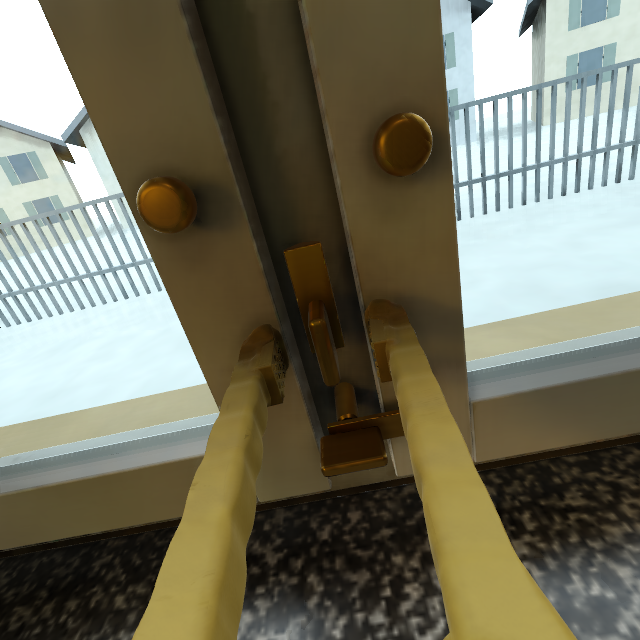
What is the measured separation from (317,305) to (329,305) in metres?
0.01

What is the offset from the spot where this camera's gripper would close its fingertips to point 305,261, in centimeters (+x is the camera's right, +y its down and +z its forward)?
(-0.9, -3.6, -0.7)

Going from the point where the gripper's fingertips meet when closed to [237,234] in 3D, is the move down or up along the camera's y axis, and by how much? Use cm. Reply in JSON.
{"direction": "up", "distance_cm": 4.9}

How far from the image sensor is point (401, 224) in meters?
0.17

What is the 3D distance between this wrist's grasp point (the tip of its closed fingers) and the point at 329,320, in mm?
11

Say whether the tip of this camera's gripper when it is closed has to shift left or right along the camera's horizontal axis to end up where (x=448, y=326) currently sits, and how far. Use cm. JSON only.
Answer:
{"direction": "right", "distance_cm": 6.7}

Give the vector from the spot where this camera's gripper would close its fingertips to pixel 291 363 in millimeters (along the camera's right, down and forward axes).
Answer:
(-19, 16, 30)

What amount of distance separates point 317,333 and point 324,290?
0.090ft

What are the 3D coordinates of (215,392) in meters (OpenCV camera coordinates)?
(-0.061, 0.042, 0.209)

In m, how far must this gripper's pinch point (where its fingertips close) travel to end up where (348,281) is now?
0.06

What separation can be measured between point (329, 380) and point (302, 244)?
0.209 feet

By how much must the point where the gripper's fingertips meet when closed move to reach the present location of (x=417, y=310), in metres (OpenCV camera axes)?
(0.049, -0.014, 0.017)

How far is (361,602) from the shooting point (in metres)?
0.22

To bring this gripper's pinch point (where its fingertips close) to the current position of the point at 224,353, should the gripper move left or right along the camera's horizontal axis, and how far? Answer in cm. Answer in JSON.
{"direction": "left", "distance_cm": 5.5}

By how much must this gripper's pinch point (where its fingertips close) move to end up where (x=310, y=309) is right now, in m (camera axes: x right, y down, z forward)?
(-0.007, -0.014, -0.008)

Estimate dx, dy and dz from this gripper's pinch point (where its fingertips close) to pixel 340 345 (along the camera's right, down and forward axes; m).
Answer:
(0.008, 0.004, 0.012)

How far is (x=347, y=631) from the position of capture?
0.21m

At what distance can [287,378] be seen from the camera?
0.21 meters

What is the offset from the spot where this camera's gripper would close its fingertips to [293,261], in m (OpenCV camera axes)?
(-0.015, -0.036, -0.007)

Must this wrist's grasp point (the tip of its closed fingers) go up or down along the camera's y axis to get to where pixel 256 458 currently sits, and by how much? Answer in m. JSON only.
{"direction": "down", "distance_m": 0.031}
